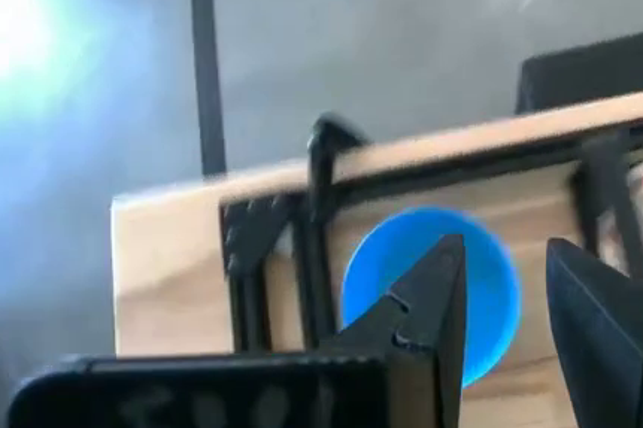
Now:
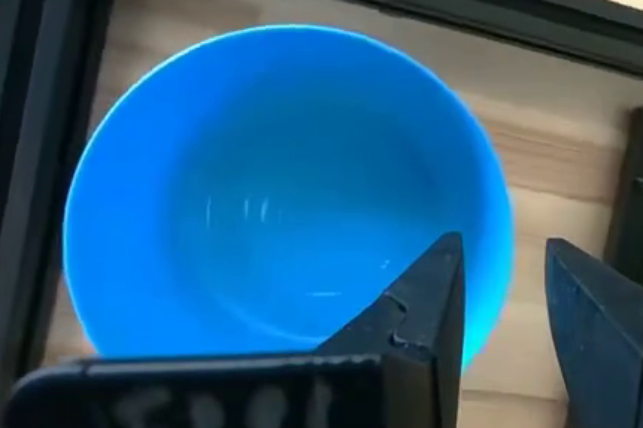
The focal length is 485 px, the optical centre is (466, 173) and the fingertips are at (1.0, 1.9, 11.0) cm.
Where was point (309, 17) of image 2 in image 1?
[408, 205]
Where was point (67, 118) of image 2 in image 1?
[325, 292]
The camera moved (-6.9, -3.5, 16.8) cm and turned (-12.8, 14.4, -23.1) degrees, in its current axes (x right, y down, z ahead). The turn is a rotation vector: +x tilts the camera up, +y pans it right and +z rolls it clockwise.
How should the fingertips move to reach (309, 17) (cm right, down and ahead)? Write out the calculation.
Match in image 1: (408, 205)
Lens distortion: small, but there's too little parallax to triangulate reliably
Estimated depth: about 17.1 cm
Right of the camera = (x - centre x) * depth / focal length = (309 - 466) * 17.1 / 485 = -5.5 cm
Down from the camera = (y - centre y) * depth / focal length = (17 - 173) * 17.1 / 485 = -5.5 cm
From the fingertips = (right, down, depth) - fingertips = (-5.5, -5.5, 17.1) - (1.0, 1.9, 11.0) = (-6.5, -7.4, 6.1) cm
Is that point where the fingertips would close? no
